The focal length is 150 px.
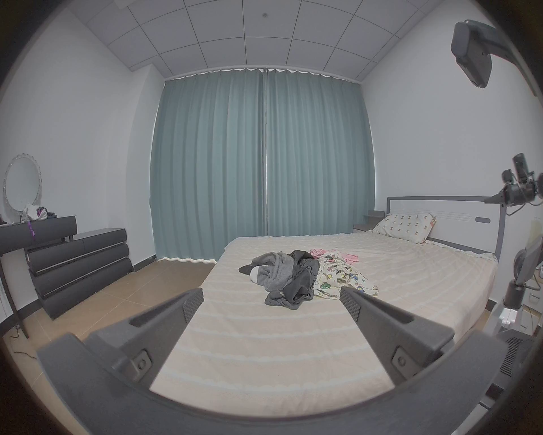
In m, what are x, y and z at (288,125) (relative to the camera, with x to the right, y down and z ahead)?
(0.244, -1.227, 1.761)

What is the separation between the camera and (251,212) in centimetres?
183.3

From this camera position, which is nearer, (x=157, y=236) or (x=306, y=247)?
(x=306, y=247)

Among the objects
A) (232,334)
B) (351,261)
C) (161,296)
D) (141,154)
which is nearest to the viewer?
(232,334)

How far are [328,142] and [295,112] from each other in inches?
24.45

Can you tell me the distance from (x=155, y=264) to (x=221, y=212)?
4.161ft

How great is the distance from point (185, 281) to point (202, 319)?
1275mm

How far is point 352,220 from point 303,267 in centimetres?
173.6

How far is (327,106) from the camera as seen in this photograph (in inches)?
69.52

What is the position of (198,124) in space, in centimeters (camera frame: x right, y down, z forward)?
(-97.7, -126.5, 167.8)

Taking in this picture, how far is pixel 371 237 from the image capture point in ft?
4.422

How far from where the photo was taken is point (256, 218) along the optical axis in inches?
72.46

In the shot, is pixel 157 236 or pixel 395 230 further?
pixel 157 236

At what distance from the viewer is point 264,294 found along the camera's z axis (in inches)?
21.46

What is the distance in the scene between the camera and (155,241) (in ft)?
5.900

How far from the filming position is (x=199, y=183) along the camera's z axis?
1.769m

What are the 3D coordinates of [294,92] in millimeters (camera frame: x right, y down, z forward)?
(356, -1817, 1719)

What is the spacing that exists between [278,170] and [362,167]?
1.287 meters

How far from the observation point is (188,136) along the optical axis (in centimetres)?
168.6

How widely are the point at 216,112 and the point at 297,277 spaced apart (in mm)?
2197

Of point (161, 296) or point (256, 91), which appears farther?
point (256, 91)

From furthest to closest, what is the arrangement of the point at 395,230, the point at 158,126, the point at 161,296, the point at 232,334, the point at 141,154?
1. the point at 158,126
2. the point at 141,154
3. the point at 395,230
4. the point at 161,296
5. the point at 232,334

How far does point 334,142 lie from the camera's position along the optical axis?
1824mm
